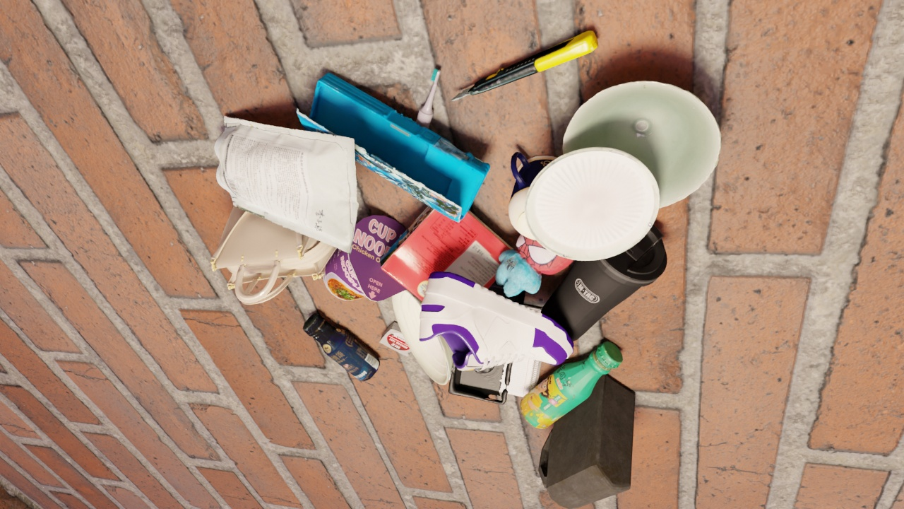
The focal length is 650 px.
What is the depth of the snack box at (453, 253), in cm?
93.5
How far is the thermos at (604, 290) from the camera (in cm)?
91.2
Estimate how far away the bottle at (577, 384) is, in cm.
109.6
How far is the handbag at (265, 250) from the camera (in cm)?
94.3
